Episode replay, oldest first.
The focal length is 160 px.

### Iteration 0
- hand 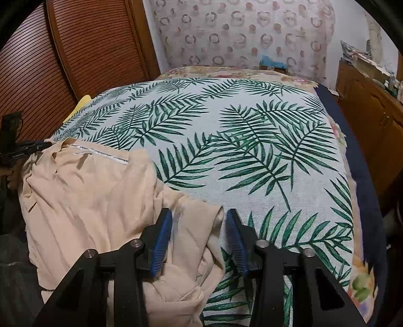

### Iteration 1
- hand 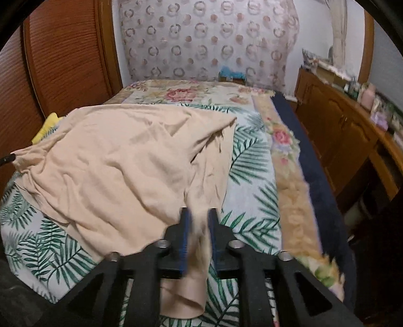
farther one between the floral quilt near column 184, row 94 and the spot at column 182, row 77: The spot at column 182, row 77.
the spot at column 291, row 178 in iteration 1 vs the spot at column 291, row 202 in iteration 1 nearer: The spot at column 291, row 202 in iteration 1.
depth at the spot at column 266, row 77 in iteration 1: 1.789 metres.
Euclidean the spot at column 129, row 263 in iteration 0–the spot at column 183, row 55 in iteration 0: 2.329 metres.
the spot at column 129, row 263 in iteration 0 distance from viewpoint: 0.055 metres.
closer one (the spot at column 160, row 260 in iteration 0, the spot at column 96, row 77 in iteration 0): The spot at column 160, row 260 in iteration 0.
